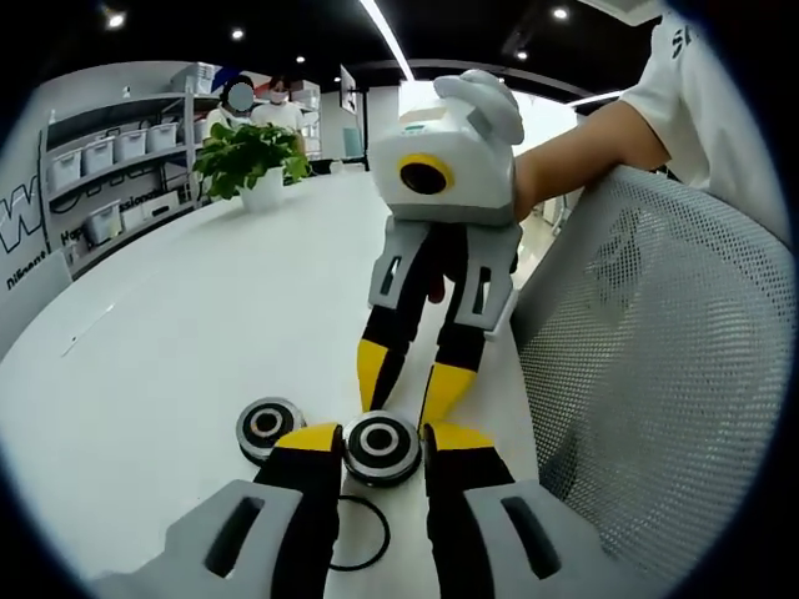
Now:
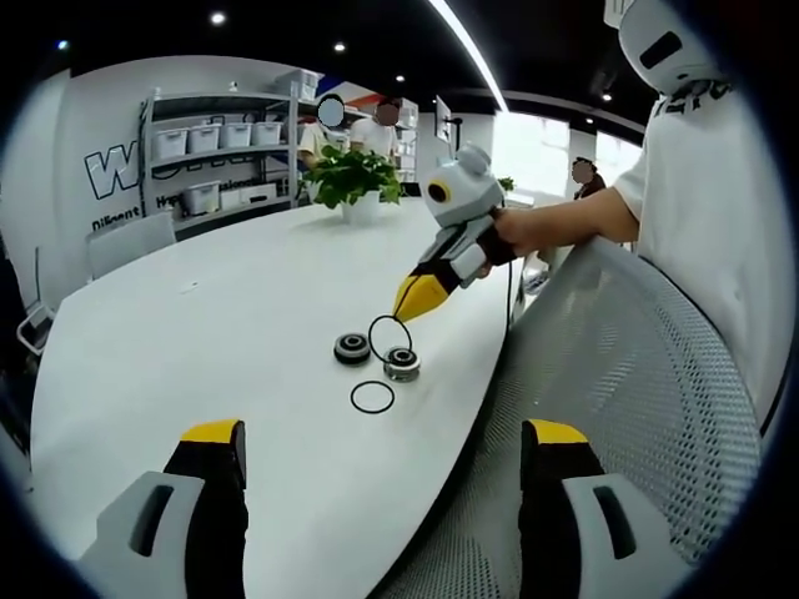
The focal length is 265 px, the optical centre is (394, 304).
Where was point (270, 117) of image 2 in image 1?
[166, 120]
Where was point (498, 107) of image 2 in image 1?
[404, 77]
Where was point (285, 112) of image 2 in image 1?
[181, 112]
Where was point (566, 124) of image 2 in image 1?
hidden
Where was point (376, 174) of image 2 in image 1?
[276, 146]
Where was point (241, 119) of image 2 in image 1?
[137, 127]
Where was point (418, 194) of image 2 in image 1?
[329, 171]
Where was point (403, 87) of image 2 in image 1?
[304, 69]
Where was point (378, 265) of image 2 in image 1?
[290, 255]
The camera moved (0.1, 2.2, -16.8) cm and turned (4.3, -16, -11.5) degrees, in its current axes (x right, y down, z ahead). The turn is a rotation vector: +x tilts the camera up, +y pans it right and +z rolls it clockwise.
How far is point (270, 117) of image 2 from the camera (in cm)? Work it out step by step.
In image 1: (166, 120)
Lens distortion: too large to triangulate
Estimated depth ≈ 222.1 cm
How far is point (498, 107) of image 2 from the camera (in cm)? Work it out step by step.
In image 1: (404, 77)
Lens distortion: too large to triangulate
Estimated depth ≈ 412.7 cm
